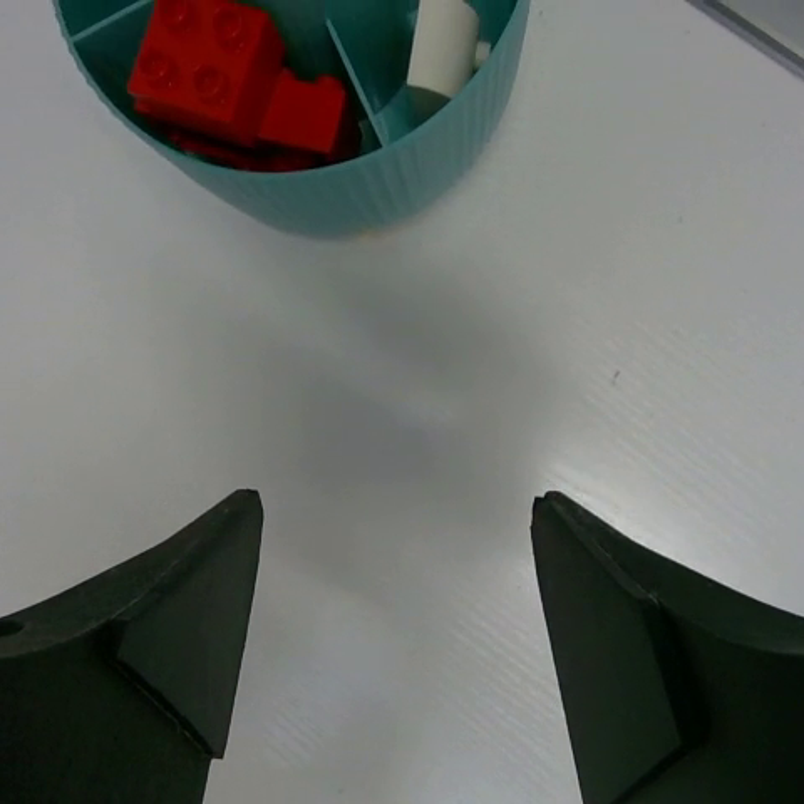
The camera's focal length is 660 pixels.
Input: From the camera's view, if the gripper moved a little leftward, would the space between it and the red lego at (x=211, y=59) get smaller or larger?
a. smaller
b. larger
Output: a.
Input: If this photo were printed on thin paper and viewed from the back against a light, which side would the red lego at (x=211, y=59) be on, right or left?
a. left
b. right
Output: b.
